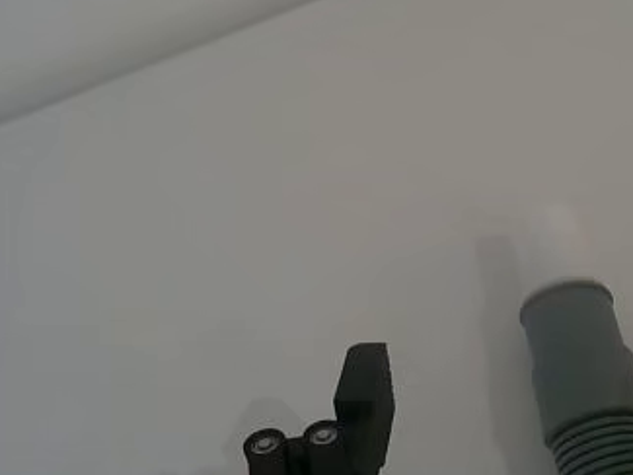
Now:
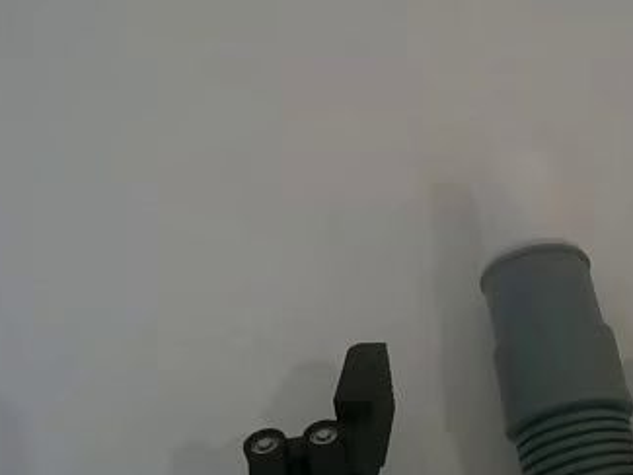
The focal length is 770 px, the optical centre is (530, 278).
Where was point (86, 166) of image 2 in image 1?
[182, 233]
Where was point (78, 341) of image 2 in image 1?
[179, 380]
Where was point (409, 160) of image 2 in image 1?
[456, 217]
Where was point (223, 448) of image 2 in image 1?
hidden
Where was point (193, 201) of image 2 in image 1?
[272, 259]
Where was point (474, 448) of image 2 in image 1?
[518, 461]
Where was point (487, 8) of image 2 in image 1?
[520, 83]
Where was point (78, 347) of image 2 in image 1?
[179, 385]
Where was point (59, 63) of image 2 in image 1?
[157, 147]
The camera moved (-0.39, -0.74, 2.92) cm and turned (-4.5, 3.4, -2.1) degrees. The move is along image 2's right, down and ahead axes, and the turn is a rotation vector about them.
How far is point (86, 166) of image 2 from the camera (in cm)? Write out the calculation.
Match in image 1: (182, 233)
Lens distortion: small
With the camera's turn undone = (182, 233) rotated by (4.5, -3.4, 2.1) degrees = (125, 156)
Shift in x = 125 - 86 = 39 px
Pixels from centre = 125 - 530 = -405 px
Depth = (focal length * move right - pixels from centre * move ahead) / shift = (770 * (-0.39) - (-405) * 2.92) / 39 = (-300.3 - (-1182.6)) / 39 = 882.3 / 39 = 22.6 cm
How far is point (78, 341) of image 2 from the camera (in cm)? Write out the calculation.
Match in image 1: (179, 380)
Lens distortion: small
With the camera's turn undone = (179, 380) rotated by (4.5, -3.4, 2.1) degrees = (122, 307)
Shift in x = 122 - 78 = 44 px
Pixels from centre = 122 - 530 = -408 px
Depth = (focal length * move right - pixels from centre * move ahead) / shift = (770 * (-0.39) - (-408) * 2.92) / 44 = (-300.3 - (-1191.36)) / 44 = 891.06 / 44 = 20.3 cm
